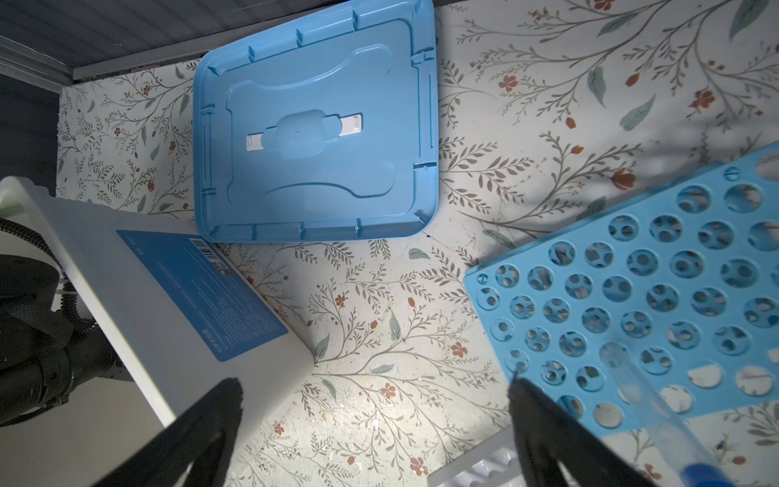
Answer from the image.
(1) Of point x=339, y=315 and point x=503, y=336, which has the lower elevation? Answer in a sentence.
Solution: Of point x=339, y=315 and point x=503, y=336, point x=339, y=315 is lower.
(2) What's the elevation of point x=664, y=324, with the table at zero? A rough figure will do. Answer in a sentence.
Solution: Relative to the table, the height of point x=664, y=324 is 58 mm.
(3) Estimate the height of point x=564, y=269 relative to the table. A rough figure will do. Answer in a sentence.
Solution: Relative to the table, the height of point x=564, y=269 is 57 mm.
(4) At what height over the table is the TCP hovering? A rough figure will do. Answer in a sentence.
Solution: The tool tip's height over the table is 199 mm.
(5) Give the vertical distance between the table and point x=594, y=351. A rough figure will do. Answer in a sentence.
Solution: Point x=594, y=351 is 57 mm above the table.
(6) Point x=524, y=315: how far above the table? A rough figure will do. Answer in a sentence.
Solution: Relative to the table, the height of point x=524, y=315 is 54 mm.
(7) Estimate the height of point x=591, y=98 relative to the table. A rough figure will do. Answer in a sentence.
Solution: Relative to the table, the height of point x=591, y=98 is 0 mm.
